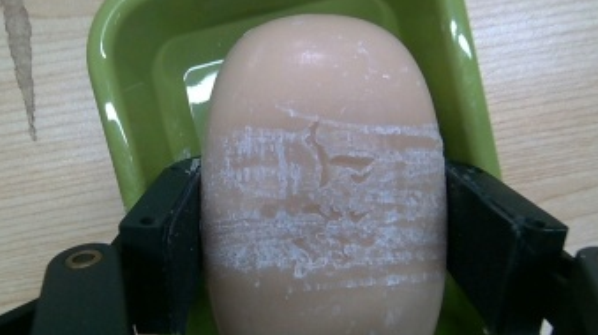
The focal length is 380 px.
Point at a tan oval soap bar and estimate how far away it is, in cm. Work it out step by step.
Location: (325, 184)
Endpoints: (203, 203), (443, 203)
Size in pixels = 443 - 203 = 240 px
Physical size: about 4.9 cm
Distance = focal length * physical size / size in pixels = 380 * 4.9 / 240 = 7.8 cm
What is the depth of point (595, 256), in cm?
6.5
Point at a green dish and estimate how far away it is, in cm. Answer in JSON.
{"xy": [173, 16], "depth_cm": 10.2}
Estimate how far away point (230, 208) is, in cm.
7.5
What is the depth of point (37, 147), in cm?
12.9
